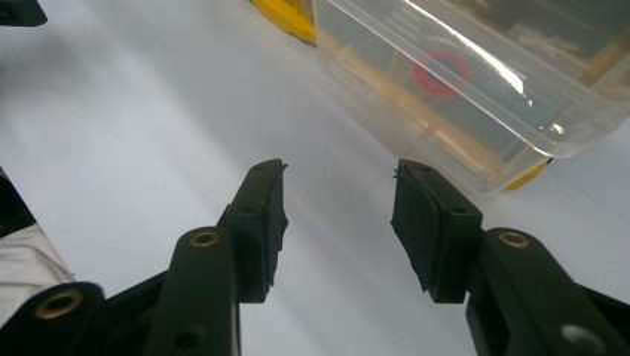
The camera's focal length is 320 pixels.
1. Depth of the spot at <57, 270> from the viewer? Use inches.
About 13.6 in.
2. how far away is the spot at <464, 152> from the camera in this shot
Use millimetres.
About 264 mm.
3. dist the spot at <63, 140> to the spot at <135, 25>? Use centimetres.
About 15.2 cm.
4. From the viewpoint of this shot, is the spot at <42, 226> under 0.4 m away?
Yep.
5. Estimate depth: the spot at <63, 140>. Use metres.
About 0.309 m.
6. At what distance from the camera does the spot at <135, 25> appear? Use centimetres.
About 36.4 cm.
